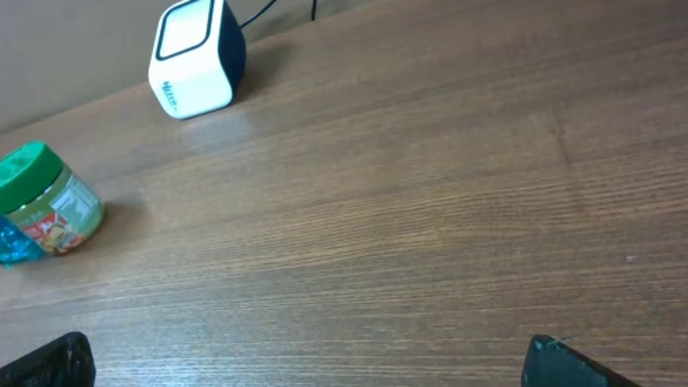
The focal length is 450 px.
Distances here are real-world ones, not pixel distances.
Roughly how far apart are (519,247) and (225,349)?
171mm

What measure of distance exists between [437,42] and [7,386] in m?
0.41

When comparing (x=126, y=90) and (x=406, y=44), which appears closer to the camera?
(x=406, y=44)

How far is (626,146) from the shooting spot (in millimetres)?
261

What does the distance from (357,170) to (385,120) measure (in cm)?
5.6

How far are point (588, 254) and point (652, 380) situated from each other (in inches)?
2.41

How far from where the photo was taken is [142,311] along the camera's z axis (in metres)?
0.30

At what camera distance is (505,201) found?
0.26m

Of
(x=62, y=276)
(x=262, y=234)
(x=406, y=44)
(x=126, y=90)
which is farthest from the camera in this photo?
(x=126, y=90)

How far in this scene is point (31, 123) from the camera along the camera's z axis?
2.369 feet

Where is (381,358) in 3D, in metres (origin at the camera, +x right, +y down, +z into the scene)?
(0.018, 0.081, 0.220)

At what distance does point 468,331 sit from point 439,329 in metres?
0.01

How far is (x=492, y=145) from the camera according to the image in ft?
0.98

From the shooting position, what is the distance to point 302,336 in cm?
24.3

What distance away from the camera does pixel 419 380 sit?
207 mm

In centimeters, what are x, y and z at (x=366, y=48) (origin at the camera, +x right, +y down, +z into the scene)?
(2.2, -14.7, 45.5)

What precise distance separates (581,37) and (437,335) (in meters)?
0.26

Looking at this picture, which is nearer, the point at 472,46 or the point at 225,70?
the point at 472,46

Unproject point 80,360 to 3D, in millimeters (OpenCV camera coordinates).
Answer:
(-54, 34, 86)

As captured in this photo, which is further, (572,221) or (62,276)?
(62,276)

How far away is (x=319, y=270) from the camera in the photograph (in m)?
0.27

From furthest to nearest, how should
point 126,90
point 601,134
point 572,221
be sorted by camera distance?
1. point 126,90
2. point 601,134
3. point 572,221

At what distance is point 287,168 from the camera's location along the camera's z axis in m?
0.36
